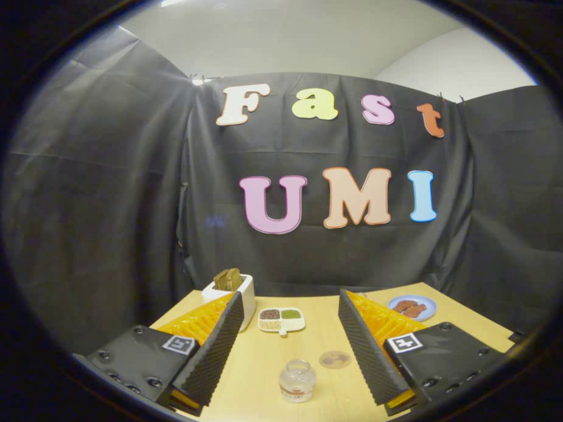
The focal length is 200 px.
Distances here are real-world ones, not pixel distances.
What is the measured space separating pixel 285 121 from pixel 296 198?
0.436m

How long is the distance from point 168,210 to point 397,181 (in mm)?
1118

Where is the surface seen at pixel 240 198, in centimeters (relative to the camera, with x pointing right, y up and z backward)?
(-18.6, 6.5, -89.3)

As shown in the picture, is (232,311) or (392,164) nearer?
(232,311)

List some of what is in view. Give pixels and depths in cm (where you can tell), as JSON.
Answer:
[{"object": "coaster", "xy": [334, 359], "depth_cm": 36.8}, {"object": "white divided dish", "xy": [280, 320], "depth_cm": 56.5}, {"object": "round blue plate", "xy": [428, 312], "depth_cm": 47.7}, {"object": "small clear glass jar", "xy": [297, 380]}, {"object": "table", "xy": [262, 366]}, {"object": "white toaster", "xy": [248, 302], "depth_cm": 57.8}]

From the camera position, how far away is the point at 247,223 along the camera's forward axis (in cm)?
89.3

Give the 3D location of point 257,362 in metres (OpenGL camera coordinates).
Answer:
(-0.074, -0.449, -0.370)

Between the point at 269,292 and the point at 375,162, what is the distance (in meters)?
0.897

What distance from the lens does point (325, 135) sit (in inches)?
34.18

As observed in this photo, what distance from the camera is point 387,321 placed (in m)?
0.086

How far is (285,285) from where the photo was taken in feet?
2.972

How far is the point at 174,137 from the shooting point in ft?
2.820

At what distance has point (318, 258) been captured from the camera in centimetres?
88.1

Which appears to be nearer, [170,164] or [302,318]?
[302,318]

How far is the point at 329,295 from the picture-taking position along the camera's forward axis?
89.2 centimetres

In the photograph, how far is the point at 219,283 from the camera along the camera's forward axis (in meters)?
0.551

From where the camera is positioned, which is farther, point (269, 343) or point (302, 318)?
point (302, 318)

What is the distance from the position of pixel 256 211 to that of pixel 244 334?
578 millimetres
